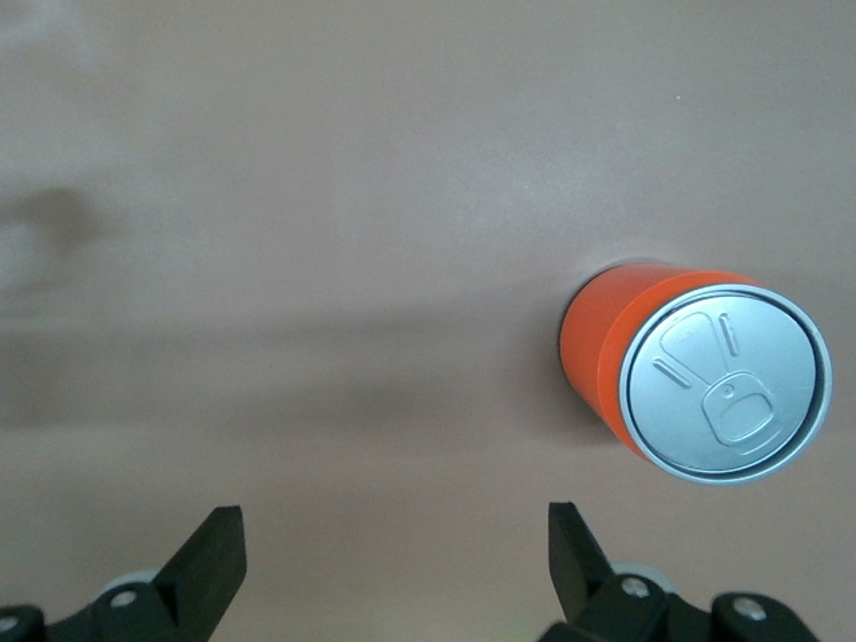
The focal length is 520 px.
Operator: need to line the fingers up with the can, which way, left or right?
A: left B: right
Robot: B
Operator: How far ahead of the fingertips, along the approach axis, is the can?
A: 133 millimeters B: 251 millimeters
Robot: B
